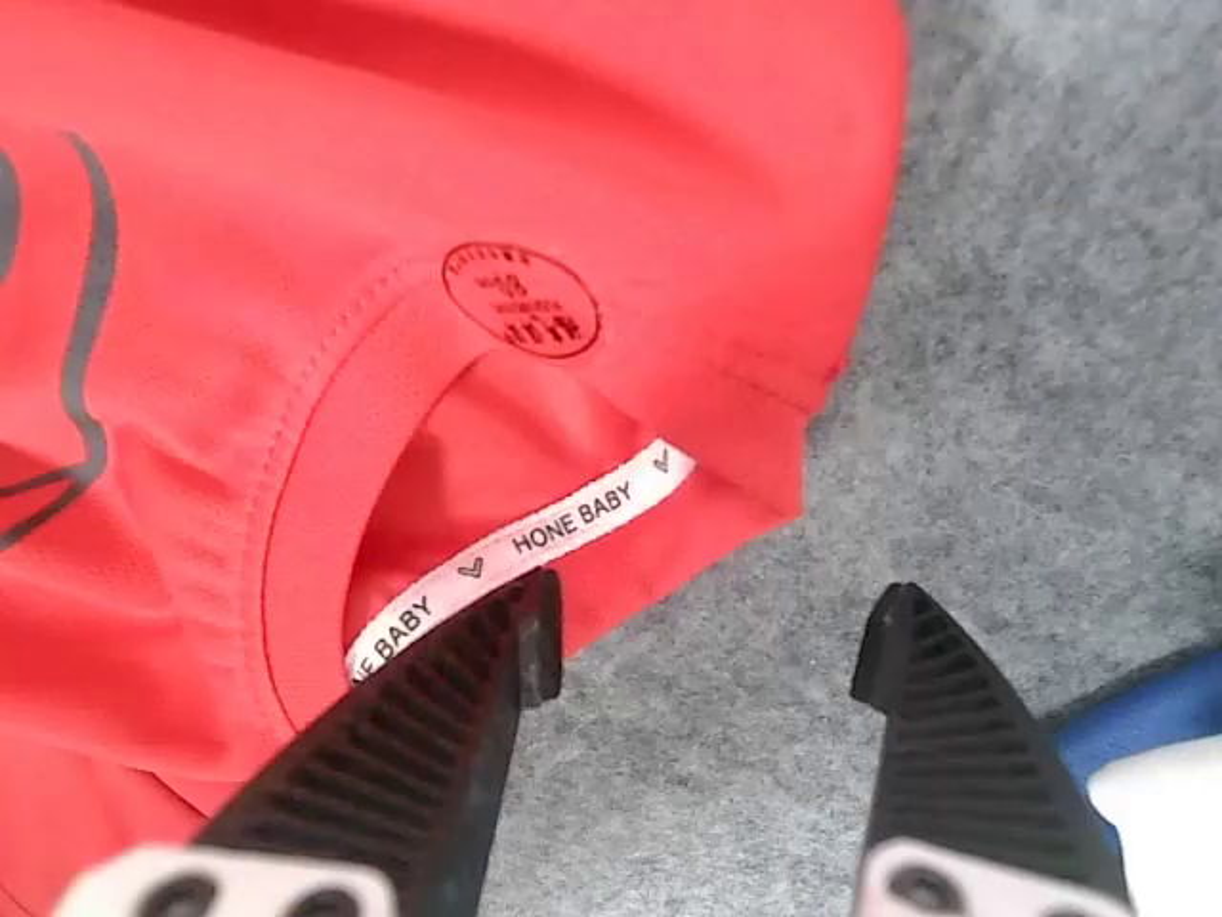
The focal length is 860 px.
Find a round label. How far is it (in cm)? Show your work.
Location: (510, 287)
Endpoints: (447, 255), (596, 336)
Apparent span = sqrt((596 - 447)^2 + (336 - 255)^2) = 170 px
True span: about 2.8 cm
Depth = focal length * true span / apparent span = 860 * 2.8 / 170 = 14.2 cm
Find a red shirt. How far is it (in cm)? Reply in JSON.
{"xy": [277, 211], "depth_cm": 14.1}
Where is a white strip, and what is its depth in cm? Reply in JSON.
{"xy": [652, 476], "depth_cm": 16.0}
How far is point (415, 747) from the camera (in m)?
0.095
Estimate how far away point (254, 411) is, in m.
0.156
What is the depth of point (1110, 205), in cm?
13.5
